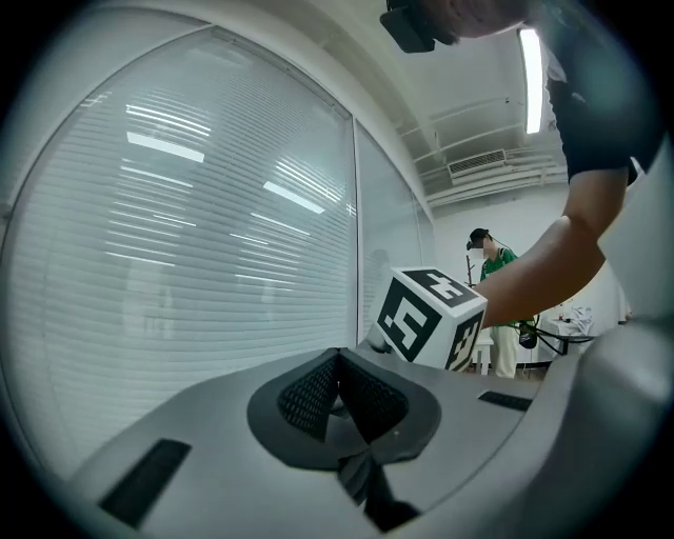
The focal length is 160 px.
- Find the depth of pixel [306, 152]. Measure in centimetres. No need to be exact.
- 54 centimetres.
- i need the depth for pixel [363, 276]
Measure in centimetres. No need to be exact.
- 68 centimetres.
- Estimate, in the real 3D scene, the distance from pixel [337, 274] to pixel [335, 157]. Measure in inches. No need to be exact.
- 22 inches.
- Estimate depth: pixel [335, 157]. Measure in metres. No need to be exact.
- 0.66 metres.
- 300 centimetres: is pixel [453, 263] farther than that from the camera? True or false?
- False.
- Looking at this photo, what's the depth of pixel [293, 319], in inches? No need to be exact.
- 17 inches.
